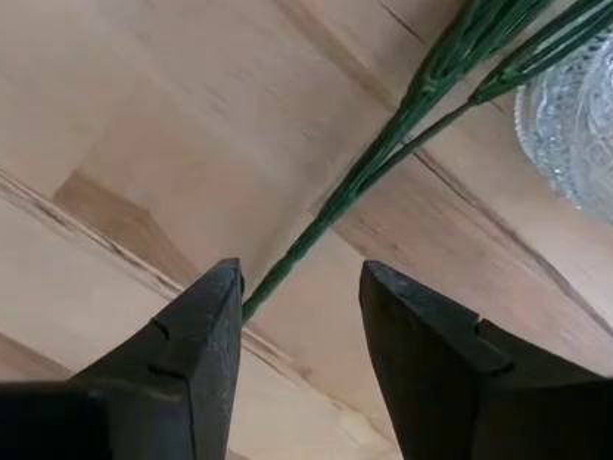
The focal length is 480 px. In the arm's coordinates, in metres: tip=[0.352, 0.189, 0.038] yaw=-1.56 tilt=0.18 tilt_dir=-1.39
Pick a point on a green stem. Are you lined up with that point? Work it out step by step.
Green stem: at (327, 217)
Spot straight below the gripper: (271, 207)
Offset right in the picture ≈ 0.018 m
Offset up in the picture ≈ -0.003 m
Picture right, in the arm's axes = (cos(yaw), sin(yaw)) = (cos(-1.56), sin(-1.56)) = (0.011, -1.000)
Picture up, in the arm's axes = (-sin(yaw), cos(yaw)) = (1.000, 0.011)
Move = offset right × picture right + offset up × picture up = 0.018 × (0.011, -1.000) + (-0.003) × (1.000, 0.011) = (-0.003, -0.018) m
New position = tip + move = (0.352, 0.189) + (-0.003, -0.018) = (0.349, 0.171) m
Length of the move = √((-0.003)² + (-0.018)²) = 0.018 m
Lined up (within 0.02 m)? 0.018 < 0.02, so yes
